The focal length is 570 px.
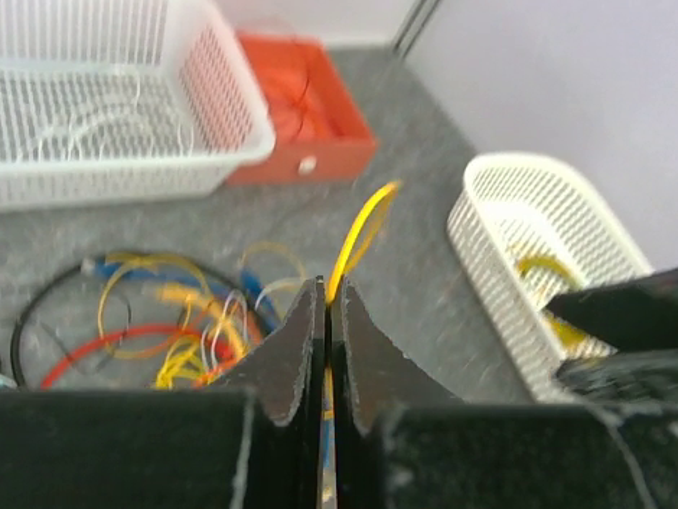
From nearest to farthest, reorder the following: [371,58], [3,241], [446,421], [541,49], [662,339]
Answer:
1. [446,421]
2. [662,339]
3. [3,241]
4. [541,49]
5. [371,58]

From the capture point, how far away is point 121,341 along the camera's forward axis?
1.599ft

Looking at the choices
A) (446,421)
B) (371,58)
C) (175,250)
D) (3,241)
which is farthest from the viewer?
(371,58)

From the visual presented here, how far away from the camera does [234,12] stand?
0.75 m

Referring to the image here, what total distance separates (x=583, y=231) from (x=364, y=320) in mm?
755

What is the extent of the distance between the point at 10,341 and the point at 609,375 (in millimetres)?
431

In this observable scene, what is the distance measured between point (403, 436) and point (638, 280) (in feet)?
0.97

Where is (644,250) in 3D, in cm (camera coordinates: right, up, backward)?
(41.4, 0.6, -76.4)

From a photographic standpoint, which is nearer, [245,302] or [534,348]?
[245,302]

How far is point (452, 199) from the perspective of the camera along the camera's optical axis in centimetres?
78.5

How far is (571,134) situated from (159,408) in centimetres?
85.9

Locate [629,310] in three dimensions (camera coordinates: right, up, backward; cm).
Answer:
(14.9, -2.9, -29.1)

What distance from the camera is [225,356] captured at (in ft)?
1.67

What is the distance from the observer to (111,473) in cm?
3.1

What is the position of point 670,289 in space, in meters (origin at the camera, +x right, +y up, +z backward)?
(0.164, -0.017, -0.281)

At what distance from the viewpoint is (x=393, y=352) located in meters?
0.10

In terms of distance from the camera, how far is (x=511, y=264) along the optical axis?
620 mm

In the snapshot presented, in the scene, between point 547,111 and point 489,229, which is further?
point 547,111

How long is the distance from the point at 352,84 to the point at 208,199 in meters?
0.35

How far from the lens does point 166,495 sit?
31 millimetres

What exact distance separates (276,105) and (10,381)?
0.46 metres

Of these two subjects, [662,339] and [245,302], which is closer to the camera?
[662,339]

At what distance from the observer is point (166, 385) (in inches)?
18.89
